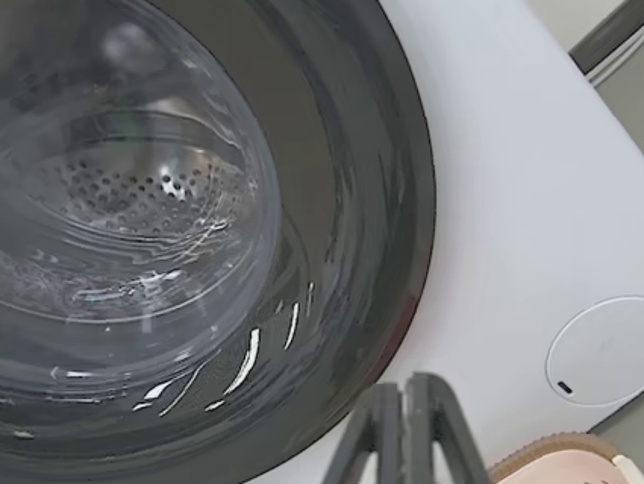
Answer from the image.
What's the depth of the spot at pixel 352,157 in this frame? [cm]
About 46.6cm.
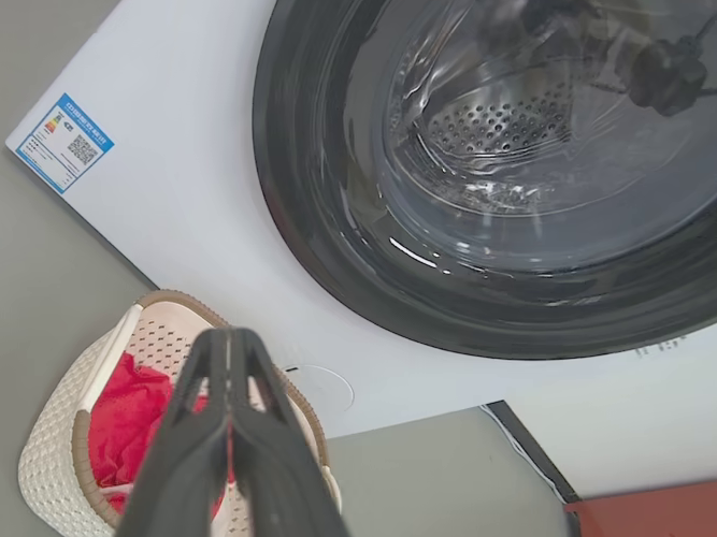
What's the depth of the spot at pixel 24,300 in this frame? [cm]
About 49.9cm.
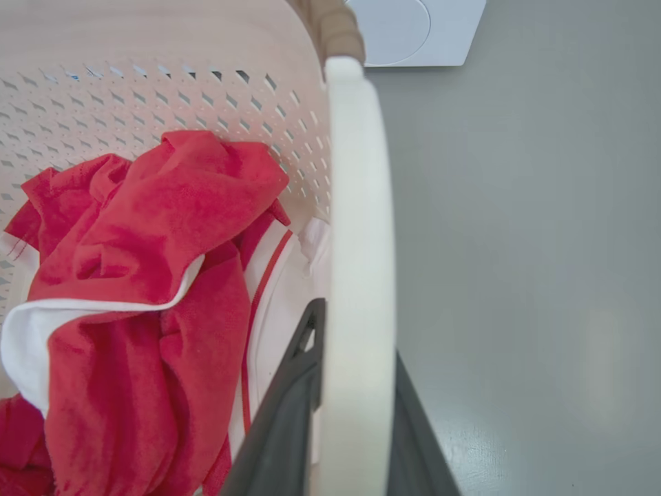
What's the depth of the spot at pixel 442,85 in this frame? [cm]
About 22.3cm.
